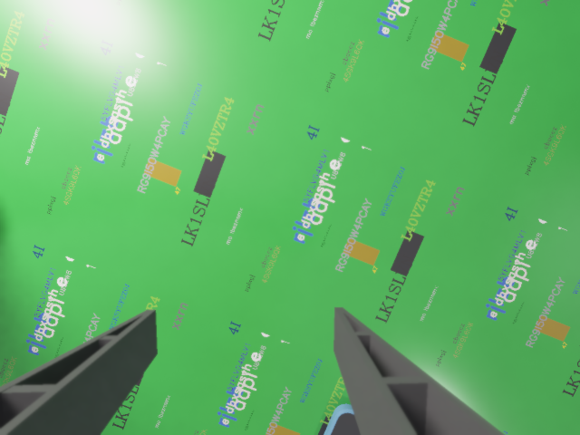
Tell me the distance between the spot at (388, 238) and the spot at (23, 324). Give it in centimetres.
28.8 cm
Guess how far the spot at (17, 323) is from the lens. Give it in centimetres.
20.9 cm
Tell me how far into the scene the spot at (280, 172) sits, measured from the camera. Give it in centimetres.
19.9 cm
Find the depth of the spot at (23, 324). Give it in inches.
8.2 in
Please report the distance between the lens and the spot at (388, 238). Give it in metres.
0.203 m
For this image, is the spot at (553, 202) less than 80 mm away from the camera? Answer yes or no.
No
